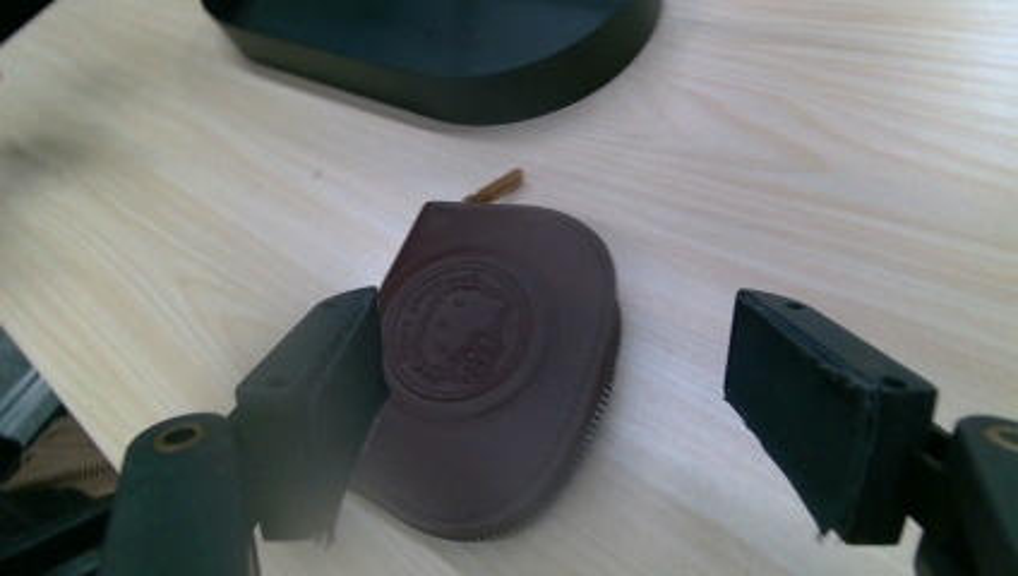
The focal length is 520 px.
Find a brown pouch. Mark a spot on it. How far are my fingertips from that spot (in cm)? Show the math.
Where the fingertips would meet: pixel (549, 327), depth ≈ 11.2 cm
Brown pouch: pixel (495, 298), depth ≈ 16.9 cm
Forward = object depth - fingertip depth = 16.9 - 11.2 = 5.7 cm
Right of the fingertips ≈ -1.3 cm
Down from the fingertips ≈ -0.5 cm
Distance = √(forward² + right² + down²) = √(5.7² + (-1.3)² + (-0.5)²) = 5.9 cm
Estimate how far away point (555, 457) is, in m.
0.142
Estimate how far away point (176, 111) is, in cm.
31.7
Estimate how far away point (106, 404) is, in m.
0.225
